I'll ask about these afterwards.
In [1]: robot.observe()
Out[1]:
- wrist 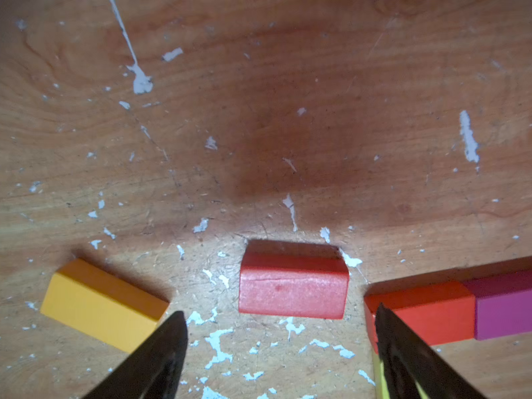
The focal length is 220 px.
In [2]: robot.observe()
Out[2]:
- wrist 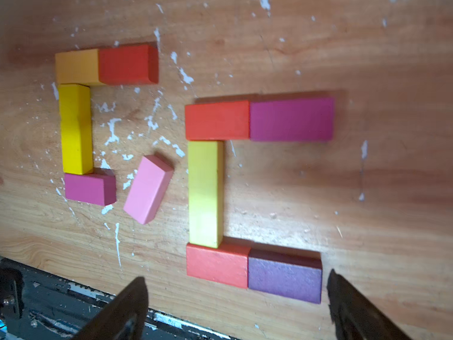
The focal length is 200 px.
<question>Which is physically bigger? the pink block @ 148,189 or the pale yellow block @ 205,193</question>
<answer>pale yellow block</answer>
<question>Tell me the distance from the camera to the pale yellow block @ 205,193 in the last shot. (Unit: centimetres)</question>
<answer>18.0</answer>
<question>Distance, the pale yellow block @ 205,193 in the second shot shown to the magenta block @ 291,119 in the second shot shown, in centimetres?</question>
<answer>9.3</answer>
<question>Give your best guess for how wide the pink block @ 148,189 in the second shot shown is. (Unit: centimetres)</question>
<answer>3.4</answer>
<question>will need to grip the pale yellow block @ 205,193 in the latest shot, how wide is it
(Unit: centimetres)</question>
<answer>3.2</answer>
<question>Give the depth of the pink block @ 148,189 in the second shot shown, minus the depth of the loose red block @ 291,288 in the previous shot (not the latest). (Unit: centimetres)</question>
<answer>7.6</answer>
